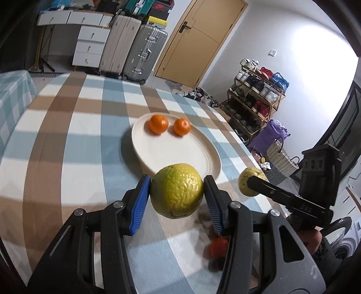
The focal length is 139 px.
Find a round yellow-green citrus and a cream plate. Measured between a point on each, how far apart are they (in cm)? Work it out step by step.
Round yellow-green citrus: at (176, 190), depth ≈ 10.3 cm
Cream plate: at (171, 155), depth ≈ 27.3 cm
Difference in the image plane ≈ 1.4 cm
Depth difference = 27.3 - 10.3 = 17.0 cm
Total distance = √(difference in the image plane² + depth difference²) = √(1.4² + 17.0²) = 17.1 cm
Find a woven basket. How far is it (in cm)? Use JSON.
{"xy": [281, 161], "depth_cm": 90.5}
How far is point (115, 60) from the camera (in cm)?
127.7
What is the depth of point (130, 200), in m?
0.087
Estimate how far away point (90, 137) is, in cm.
21.2
